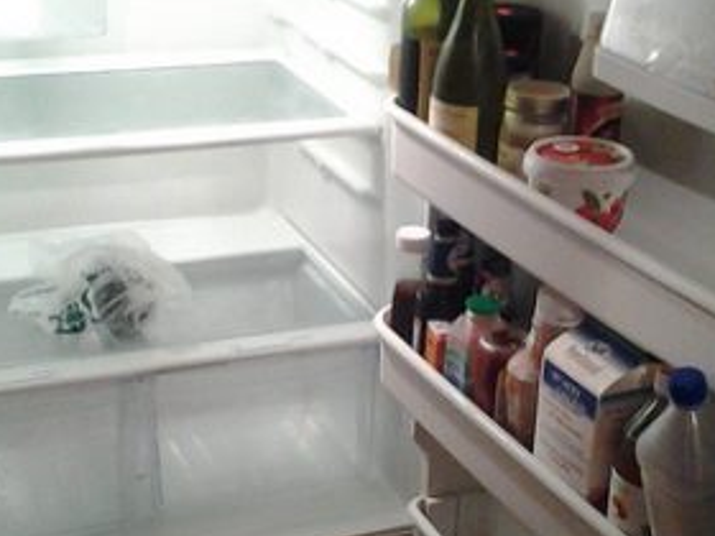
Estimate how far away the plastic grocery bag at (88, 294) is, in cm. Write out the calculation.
Opposite edges: (20, 289), (186, 305)
Physical span ≈ 23.1 cm
Span in pixels = √((186 − 20)² + (305 − 289)²) = 167 px
Focal length ≈ 1370 px
Distance = focal length × physical span ÷ span in pixels = 1370 × 23.1 ÷ 167 = 189.5 cm
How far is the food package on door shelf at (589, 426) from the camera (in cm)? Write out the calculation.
Opposite edges: (612, 333), (555, 476)
Physical span ≈ 14.8 cm
Span in pixels = √((612 − 555)² + (476 − 333)²) = 154 px
Distance = focal length × physical span ÷ span in pixels = 1370 × 14.8 ÷ 154 = 131.7 cm
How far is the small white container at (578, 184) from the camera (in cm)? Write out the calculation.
Opposite edges: (528, 147), (629, 198)
Physical span ≈ 10.6 cm
Span in pixels = √((629 − 528)² + (198 − 147)²) = 113 px
Distance = focal length × physical span ÷ span in pixels = 1370 × 10.6 ÷ 113 = 128.5 cm
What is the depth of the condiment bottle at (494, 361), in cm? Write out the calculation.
Opposite edges: (507, 321), (475, 404)
Physical span ≈ 9.9 cm
Span in pixels = √((507 − 475)² + (404 − 321)²) = 89 px
Distance = focal length × physical span ÷ span in pixels = 1370 × 9.9 ÷ 89 = 152.4 cm
